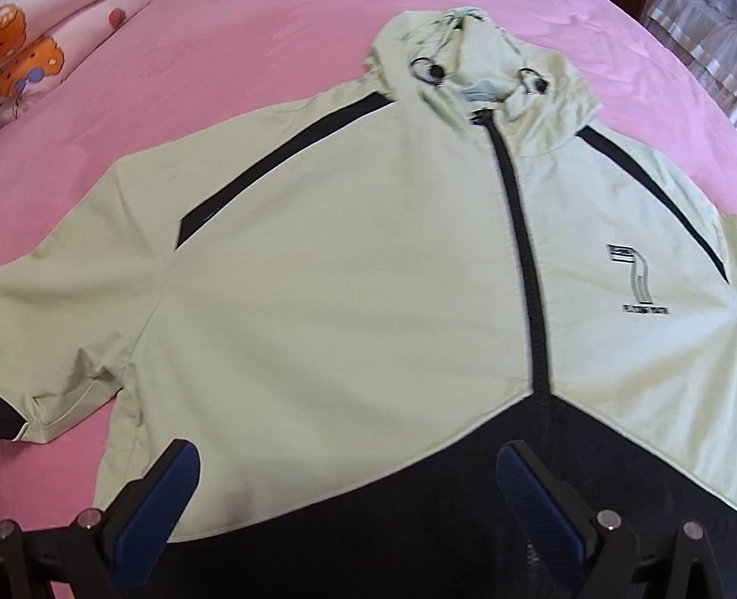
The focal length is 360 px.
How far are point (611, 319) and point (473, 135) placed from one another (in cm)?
18.0

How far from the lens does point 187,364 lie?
19.0 cm

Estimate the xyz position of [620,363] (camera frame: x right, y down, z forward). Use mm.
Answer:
(165, 36, 188)

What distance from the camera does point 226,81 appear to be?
345mm

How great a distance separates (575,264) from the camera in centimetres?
21.8

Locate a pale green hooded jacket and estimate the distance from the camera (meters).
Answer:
[348,300], 0.206 meters

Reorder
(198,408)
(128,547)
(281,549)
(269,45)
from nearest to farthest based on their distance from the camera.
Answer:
(128,547) → (281,549) → (198,408) → (269,45)

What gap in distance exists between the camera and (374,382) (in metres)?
0.187

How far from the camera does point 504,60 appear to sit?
0.990 ft

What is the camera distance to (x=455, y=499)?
160 millimetres

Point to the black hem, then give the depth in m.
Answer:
(394, 567), 0.145 m

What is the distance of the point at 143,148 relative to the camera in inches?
11.89

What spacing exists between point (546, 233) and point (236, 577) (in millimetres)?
292

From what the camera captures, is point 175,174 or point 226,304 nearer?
point 226,304

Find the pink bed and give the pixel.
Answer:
(243, 38)

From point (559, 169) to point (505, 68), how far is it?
0.142m

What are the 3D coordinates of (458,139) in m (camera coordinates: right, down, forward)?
(0.074, -0.131, 0.264)

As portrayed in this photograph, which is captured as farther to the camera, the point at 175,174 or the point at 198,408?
the point at 175,174

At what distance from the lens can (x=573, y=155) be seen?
0.844 feet

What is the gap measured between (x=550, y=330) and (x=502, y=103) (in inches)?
8.86
